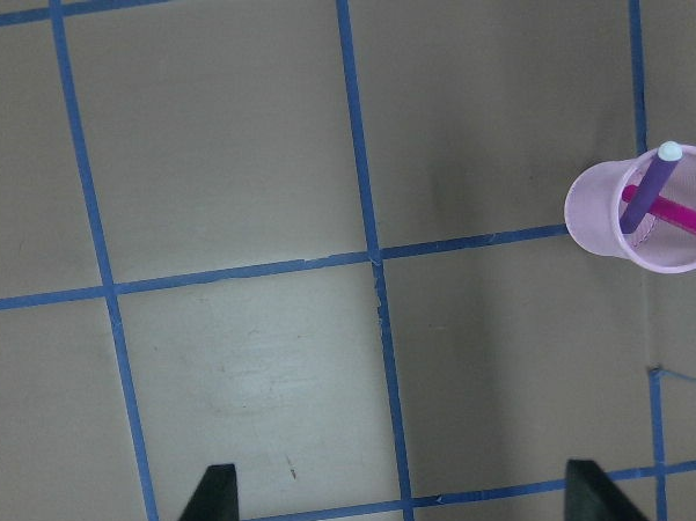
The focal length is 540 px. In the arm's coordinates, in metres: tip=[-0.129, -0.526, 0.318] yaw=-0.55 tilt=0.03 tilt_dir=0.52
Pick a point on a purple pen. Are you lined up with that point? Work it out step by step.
Purple pen: at (668, 155)
Spot straight below the gripper: (368, 310)
Error right in the image ≈ 0.197 m
Error up in the image ≈ 0.116 m
Image right, in the arm's axes = (cos(yaw), sin(yaw)) = (cos(-0.55), sin(-0.55)) = (0.853, -0.523)
Image up, in the arm's axes = (-sin(yaw), cos(yaw)) = (0.523, 0.853)
Move = error right × image right + error up × image up = 0.197 × (0.853, -0.523) + 0.116 × (0.523, 0.853) = (0.229, -0.004) m
New position = tip + move = (-0.129, -0.526) + (0.229, -0.004) = (0.100, -0.530) m
Distance to move = √(0.229² + (-0.004)²) = 0.229 m
Lined up (within 0.02 m)? 0.229 ≥ 0.02, so no
